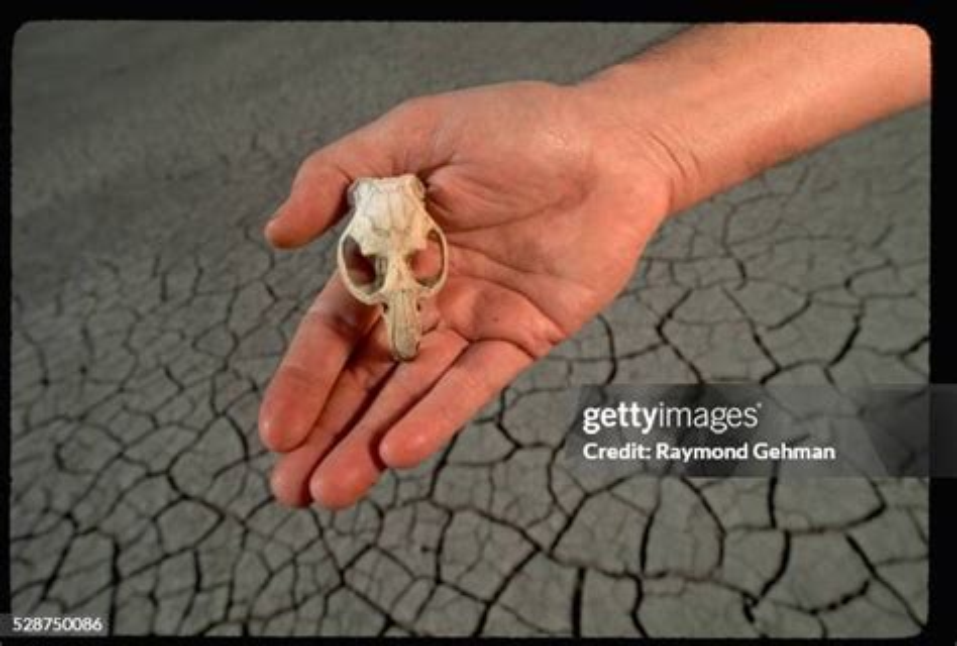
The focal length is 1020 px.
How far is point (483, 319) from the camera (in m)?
0.363
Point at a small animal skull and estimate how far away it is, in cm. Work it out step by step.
Position in the image: (392, 253)
Edge pixels: (382, 178), (406, 360)
Apparent size = √((406 - 382)² + (360 - 178)²) = 184 px
Physical size ≈ 6.0 cm
Distance from the camera = focal length · physical size / apparent size = 1020 · 6.0 / 184 = 33.3 cm
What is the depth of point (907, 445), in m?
0.382
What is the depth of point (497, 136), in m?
0.361
